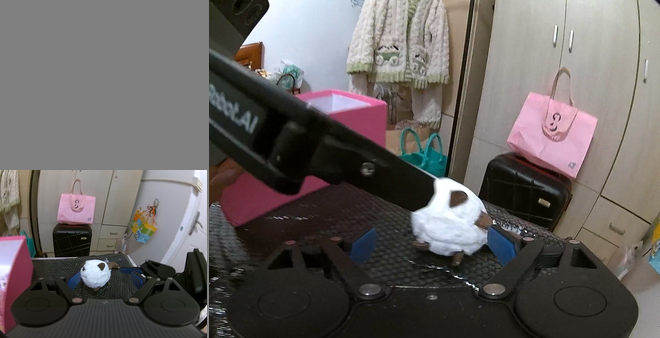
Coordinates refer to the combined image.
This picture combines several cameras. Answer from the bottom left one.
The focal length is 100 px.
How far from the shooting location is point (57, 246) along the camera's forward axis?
77.3 centimetres

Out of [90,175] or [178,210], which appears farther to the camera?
[90,175]

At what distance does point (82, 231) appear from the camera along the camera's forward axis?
0.795m

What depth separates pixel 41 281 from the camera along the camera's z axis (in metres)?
0.077

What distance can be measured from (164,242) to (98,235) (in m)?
0.725

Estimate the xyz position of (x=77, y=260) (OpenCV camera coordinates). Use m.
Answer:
(-0.090, 0.036, 0.310)

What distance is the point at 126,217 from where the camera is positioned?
3.585 feet

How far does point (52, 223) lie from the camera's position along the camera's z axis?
851 mm

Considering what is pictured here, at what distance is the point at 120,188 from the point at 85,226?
1.788 ft

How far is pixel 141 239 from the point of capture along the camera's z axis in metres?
0.802

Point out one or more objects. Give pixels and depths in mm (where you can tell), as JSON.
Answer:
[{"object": "pink tote bag", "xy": [76, 208], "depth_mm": 743}, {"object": "round white plush toy", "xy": [96, 273], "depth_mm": 213}, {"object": "black mesh tabletop", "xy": [54, 268]}, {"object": "black suitcase", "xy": [72, 241], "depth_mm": 794}, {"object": "pink box", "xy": [14, 273]}]

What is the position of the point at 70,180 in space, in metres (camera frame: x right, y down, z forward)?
(-0.303, -0.623, 0.657)

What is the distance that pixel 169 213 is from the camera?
0.579 metres

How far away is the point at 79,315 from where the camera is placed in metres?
0.042

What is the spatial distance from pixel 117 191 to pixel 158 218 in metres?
0.499

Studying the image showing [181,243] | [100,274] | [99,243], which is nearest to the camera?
[100,274]

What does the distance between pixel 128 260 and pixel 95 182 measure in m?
0.791

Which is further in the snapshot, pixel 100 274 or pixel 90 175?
pixel 90 175
